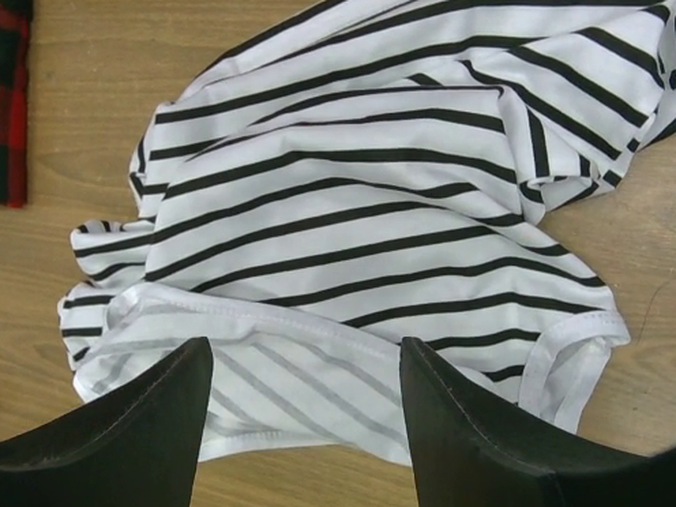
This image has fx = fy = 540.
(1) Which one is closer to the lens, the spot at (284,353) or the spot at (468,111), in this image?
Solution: the spot at (468,111)
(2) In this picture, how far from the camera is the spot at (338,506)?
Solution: 0.305 metres
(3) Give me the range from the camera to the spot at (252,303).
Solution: 0.270 metres
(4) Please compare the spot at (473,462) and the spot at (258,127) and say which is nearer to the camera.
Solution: the spot at (473,462)
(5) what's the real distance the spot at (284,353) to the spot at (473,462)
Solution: 0.215 metres
